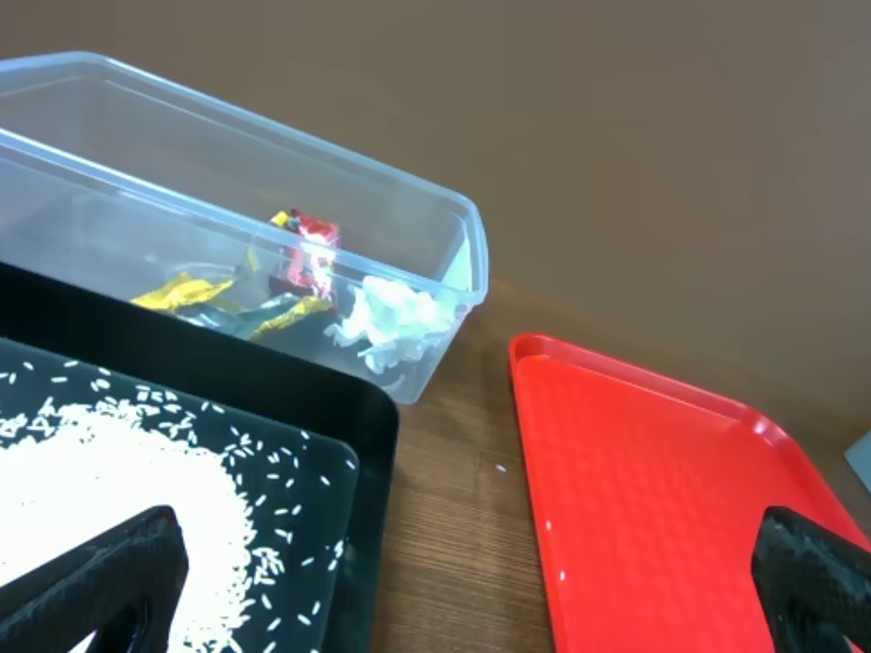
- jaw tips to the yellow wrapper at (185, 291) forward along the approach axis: 24.2 cm
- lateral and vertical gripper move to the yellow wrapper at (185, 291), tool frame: left: 16.7 cm, down: 5.8 cm
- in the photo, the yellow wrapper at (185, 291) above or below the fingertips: above
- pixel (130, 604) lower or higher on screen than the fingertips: lower
